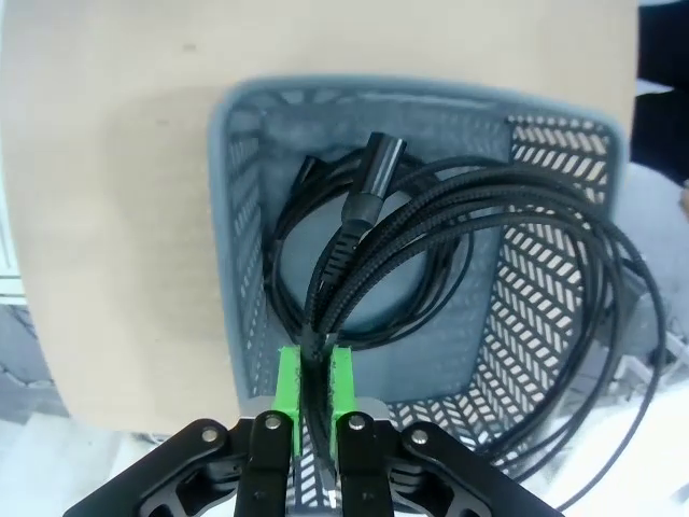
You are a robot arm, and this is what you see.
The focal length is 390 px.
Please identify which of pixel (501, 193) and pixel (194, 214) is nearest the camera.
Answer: pixel (501, 193)
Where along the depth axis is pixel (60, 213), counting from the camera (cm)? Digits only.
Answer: 26.7
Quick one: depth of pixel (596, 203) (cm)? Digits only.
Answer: 20.4
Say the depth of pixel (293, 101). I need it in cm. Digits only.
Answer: 24.9
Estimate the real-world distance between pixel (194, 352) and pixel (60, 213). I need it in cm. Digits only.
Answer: 17.4
